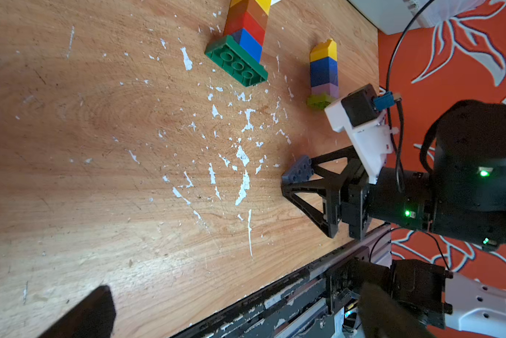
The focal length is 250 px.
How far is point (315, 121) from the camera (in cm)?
40.4
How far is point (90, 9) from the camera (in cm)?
17.5
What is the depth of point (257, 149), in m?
0.297
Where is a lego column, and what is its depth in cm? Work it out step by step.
Pixel: (324, 54)
Edge pixels: (310, 73), (337, 75)
Span in pixels = √((337 − 310)² + (75 − 73)²) = 27 px
Real span ≈ 4.1 cm
Depth = focal length × real span ÷ span in pixels = 250 × 4.1 ÷ 27 = 38.0 cm
